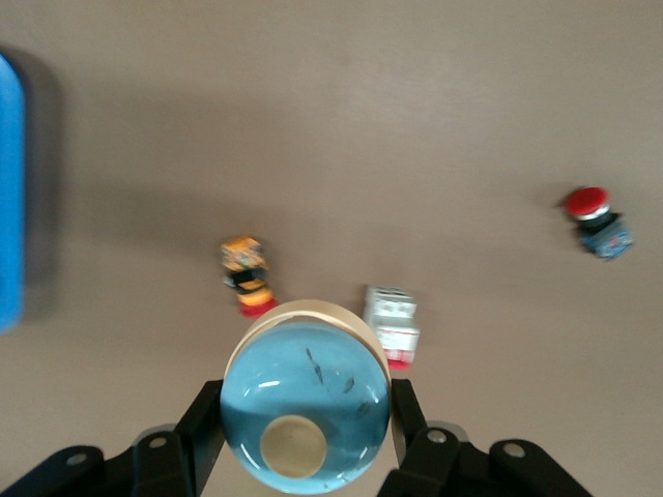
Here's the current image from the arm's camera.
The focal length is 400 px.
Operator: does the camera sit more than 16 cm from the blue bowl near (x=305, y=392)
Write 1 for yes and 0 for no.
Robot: 0
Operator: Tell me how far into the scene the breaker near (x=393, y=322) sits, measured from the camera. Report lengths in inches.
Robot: 15.7
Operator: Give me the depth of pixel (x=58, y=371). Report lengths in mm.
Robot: 440
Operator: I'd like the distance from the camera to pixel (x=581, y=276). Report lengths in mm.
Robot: 467
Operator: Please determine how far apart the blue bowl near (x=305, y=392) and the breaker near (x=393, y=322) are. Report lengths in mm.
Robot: 290
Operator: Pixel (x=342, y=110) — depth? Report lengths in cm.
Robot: 37.3
